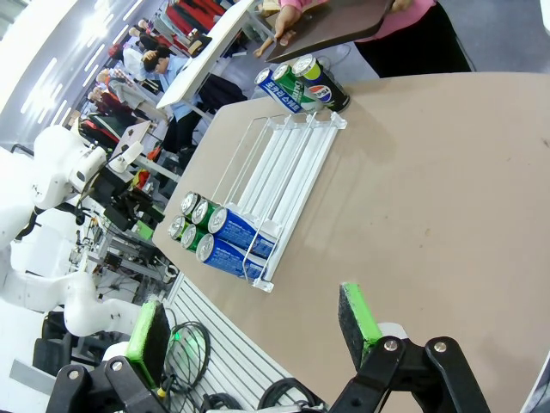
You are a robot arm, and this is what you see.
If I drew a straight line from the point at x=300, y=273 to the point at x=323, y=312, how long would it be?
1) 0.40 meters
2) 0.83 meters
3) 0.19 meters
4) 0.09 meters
4)
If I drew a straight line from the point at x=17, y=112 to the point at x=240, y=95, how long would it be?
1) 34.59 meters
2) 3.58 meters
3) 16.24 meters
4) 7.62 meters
2)
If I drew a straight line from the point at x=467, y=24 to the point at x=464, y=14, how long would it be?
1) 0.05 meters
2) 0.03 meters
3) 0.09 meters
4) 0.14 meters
4)
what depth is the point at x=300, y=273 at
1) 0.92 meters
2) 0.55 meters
2)
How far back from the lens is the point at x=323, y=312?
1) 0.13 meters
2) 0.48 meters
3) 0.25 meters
2)
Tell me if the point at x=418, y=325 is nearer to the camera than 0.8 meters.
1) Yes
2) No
1)
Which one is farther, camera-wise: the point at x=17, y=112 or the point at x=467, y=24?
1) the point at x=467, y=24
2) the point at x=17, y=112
2)
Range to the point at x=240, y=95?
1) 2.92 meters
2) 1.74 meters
1)
